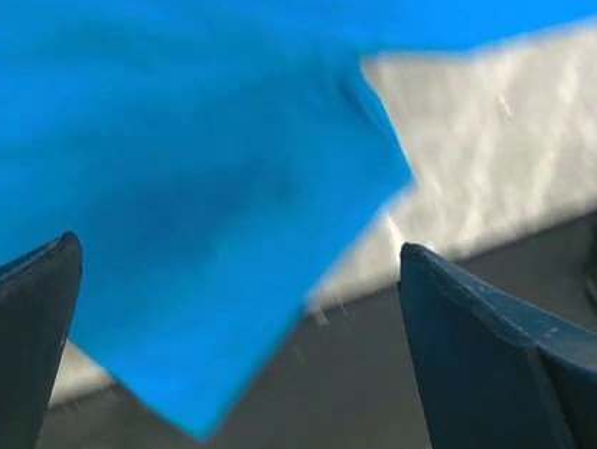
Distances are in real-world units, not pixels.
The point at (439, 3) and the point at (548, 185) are 135 mm apart.
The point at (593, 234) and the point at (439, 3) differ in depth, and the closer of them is the point at (439, 3).
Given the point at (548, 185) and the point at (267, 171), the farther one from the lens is the point at (548, 185).
